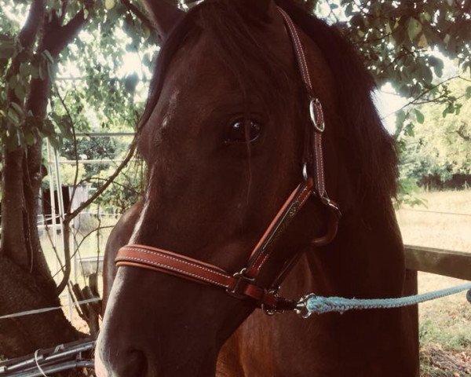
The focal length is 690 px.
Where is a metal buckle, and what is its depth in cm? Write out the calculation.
Position in the image: (315, 115)
Edge pixels: (313, 98), (320, 132)
Span in the image = √((320 - 313)² + (132 - 98)²) = 35 px
Physical span ≈ 5.5 cm
Depth = focal length · physical span / span in the image = 690 · 5.5 / 35 = 108.4 cm
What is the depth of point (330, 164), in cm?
113.4
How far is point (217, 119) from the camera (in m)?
1.014
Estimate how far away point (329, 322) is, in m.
1.247
